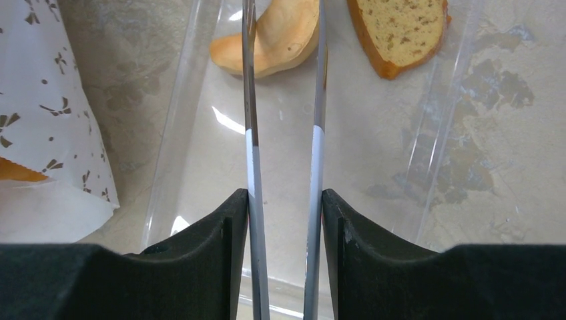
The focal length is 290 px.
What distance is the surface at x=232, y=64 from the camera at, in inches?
That's 9 inches.
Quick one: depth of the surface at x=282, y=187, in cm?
27 centimetres.
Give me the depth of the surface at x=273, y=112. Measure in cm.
Somewhere near 27 centimetres.
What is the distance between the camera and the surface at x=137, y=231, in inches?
11 inches or so.
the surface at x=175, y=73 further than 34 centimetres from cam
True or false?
False.
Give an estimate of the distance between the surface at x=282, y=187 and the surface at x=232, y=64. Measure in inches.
Just about 5 inches.
